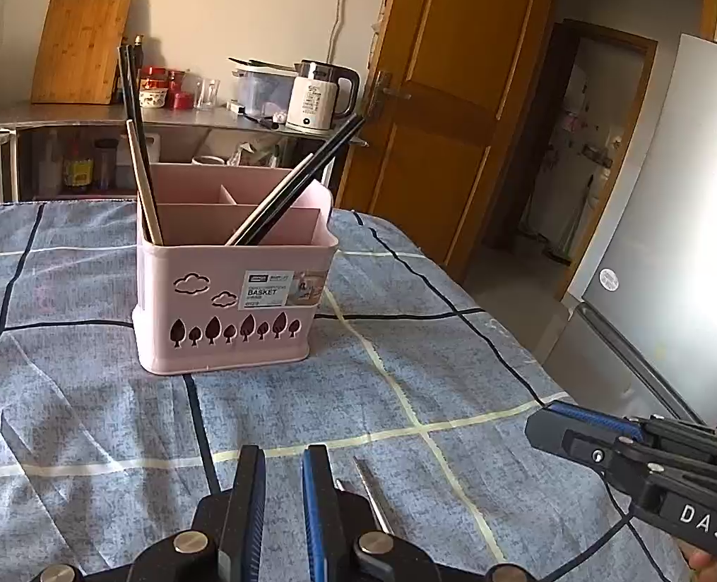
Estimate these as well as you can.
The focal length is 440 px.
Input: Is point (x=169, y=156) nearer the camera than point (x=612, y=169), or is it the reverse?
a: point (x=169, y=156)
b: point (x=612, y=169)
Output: a
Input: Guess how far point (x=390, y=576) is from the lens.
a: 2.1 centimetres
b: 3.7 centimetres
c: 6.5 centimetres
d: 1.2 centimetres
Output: c
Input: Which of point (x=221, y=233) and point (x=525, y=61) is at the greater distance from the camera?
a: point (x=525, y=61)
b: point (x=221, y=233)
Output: a
